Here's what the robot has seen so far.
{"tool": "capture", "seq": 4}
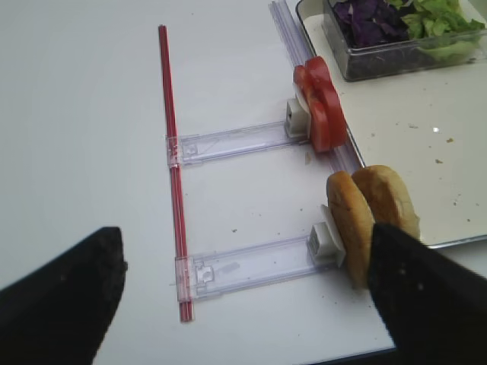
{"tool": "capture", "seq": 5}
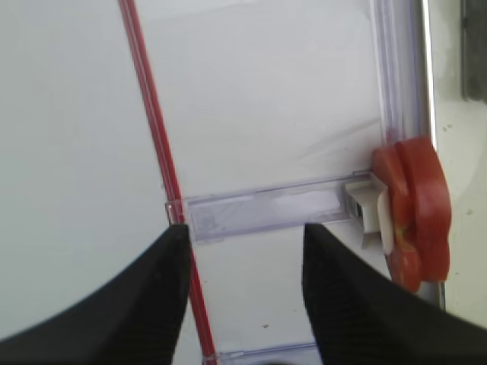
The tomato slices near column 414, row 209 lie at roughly 8.2 inches from the camera.
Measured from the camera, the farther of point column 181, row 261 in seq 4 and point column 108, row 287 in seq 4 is point column 181, row 261 in seq 4.
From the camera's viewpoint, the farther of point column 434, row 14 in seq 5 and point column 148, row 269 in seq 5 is point column 434, row 14 in seq 5.
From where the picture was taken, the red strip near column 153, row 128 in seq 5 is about 10.6 inches away.
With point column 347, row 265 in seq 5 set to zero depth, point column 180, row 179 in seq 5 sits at 7.5 inches.
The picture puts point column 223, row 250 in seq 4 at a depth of 13.5 inches.
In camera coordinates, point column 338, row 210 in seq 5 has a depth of 11.0 inches.
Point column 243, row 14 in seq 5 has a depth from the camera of 9.7 inches.
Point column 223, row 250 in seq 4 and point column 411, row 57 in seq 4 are 11.9 inches apart.
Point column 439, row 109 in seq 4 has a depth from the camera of 16.2 inches.
